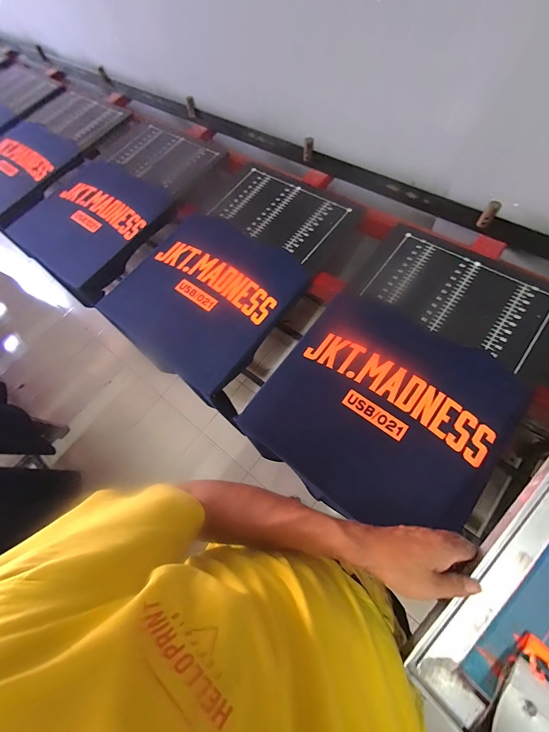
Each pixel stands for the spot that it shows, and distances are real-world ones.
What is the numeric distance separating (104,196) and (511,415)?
113.4 cm

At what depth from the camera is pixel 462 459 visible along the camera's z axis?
1.632ft

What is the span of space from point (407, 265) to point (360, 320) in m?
0.17

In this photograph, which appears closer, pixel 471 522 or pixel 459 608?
pixel 459 608

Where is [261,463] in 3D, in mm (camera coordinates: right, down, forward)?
(-57, 435, 1329)

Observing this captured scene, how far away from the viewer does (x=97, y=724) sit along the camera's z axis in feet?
0.46

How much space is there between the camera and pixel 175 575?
233mm

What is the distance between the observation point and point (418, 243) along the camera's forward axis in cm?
67.6

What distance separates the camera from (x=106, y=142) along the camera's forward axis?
0.97 m

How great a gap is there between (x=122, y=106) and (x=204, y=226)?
773 millimetres

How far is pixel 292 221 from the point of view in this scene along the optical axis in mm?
748

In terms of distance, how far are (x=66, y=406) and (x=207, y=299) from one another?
5.562 ft

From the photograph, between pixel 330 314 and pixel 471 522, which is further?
pixel 330 314

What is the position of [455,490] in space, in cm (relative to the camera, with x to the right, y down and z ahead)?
(29.0, 19.9, 47.8)

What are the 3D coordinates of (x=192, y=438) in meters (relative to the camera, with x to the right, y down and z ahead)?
(-0.386, 0.340, 1.406)

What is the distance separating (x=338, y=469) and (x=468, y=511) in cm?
20.4

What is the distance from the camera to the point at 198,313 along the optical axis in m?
0.69

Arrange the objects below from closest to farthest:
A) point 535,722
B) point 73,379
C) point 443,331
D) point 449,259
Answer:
point 535,722
point 443,331
point 449,259
point 73,379

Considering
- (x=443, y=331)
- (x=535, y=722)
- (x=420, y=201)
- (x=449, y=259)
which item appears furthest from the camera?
(x=420, y=201)

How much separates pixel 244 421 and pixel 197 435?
0.90 meters

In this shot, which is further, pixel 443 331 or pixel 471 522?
pixel 443 331

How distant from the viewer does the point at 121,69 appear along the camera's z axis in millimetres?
1251

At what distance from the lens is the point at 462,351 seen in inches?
22.27
